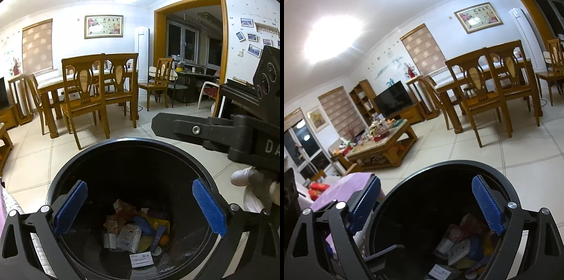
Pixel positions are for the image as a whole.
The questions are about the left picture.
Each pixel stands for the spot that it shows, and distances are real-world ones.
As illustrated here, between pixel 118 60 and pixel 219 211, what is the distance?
5.400 ft

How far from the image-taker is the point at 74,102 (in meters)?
1.388

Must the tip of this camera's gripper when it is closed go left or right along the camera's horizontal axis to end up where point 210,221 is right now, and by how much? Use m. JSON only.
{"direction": "right", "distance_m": 0.051}

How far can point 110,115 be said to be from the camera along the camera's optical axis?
2.367 m

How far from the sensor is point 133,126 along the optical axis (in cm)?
204.6

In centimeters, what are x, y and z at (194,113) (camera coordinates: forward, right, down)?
(268.6, 117.1, -57.8)

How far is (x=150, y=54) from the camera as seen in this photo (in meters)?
3.180

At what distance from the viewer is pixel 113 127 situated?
1.996m

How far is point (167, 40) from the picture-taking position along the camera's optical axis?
3.290 metres

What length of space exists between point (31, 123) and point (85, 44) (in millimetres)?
2295

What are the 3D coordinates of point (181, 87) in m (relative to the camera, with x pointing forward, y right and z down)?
(2.815, 0.944, -1.204)

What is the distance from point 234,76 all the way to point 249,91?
644 millimetres

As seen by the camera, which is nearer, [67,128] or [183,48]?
[67,128]

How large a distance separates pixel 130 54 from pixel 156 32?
251.6 cm

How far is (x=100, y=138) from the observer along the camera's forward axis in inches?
67.65

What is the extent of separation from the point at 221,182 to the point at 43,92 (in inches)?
91.59

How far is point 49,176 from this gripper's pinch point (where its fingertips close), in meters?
1.402

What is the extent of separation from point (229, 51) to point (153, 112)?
1849mm

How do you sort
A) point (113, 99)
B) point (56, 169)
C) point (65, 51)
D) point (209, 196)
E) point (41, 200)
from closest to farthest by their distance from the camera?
point (209, 196), point (41, 200), point (56, 169), point (113, 99), point (65, 51)

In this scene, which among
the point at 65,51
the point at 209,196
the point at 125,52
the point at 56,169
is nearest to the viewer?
the point at 209,196

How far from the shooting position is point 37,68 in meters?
2.234

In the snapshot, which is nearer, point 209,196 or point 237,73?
point 209,196

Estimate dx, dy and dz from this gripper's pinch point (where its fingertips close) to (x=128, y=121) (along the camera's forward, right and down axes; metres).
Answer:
(2.060, -0.194, -0.348)

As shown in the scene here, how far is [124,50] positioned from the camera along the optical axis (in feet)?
9.939

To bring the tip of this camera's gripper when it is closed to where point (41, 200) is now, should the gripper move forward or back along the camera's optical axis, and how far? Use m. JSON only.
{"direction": "forward", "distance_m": 0.735}

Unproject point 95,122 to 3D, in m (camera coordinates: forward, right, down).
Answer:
(2.046, -0.717, -0.281)

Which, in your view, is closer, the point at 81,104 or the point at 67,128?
the point at 81,104
